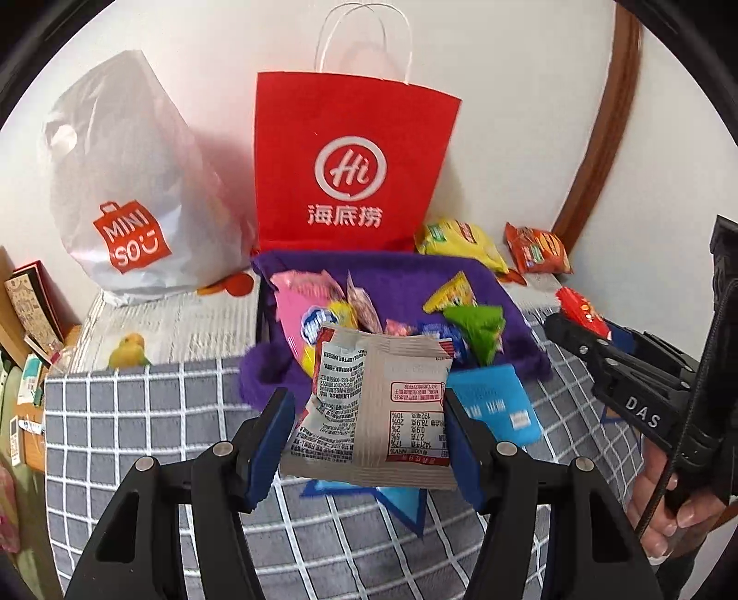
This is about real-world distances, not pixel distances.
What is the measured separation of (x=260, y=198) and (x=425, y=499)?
370 millimetres

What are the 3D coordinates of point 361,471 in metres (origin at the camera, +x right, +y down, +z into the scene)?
(-0.001, 0.056, 0.095)

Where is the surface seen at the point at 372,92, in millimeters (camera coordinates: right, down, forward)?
(9, -243, 230)

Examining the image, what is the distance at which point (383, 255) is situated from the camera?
397mm

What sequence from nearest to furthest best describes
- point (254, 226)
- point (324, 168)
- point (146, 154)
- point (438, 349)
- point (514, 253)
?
1. point (438, 349)
2. point (146, 154)
3. point (324, 168)
4. point (254, 226)
5. point (514, 253)

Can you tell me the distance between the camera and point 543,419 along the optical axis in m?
0.289

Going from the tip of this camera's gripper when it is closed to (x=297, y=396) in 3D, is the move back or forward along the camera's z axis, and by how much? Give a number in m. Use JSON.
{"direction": "forward", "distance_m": 0.104}

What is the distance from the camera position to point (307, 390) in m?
0.236

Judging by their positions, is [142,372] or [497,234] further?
[497,234]

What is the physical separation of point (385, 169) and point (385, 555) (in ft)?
1.316

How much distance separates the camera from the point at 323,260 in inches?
14.93

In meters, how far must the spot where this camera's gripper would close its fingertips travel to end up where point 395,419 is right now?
0.031

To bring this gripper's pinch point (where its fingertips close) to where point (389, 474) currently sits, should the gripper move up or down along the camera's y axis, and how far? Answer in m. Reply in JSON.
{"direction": "down", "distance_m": 0.023}

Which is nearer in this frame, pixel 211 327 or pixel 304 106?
pixel 304 106

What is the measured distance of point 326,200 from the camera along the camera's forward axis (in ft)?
1.078

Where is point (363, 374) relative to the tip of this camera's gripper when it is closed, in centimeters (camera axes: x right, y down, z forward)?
(0.0, -1.3, -1.6)

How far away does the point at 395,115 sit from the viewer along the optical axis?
0.833ft

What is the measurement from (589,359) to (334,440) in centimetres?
14.3

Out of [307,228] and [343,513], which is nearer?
[343,513]

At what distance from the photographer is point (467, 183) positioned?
47.1cm

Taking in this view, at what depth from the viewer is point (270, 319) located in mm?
315

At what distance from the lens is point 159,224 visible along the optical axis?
9.42 inches

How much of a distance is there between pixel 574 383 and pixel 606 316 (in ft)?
1.089

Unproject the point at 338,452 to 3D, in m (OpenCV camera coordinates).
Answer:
(-0.009, 0.049, 0.097)

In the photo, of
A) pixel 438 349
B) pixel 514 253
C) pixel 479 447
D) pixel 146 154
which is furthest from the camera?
pixel 514 253

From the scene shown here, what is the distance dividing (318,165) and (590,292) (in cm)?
67.8

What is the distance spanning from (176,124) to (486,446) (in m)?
0.359
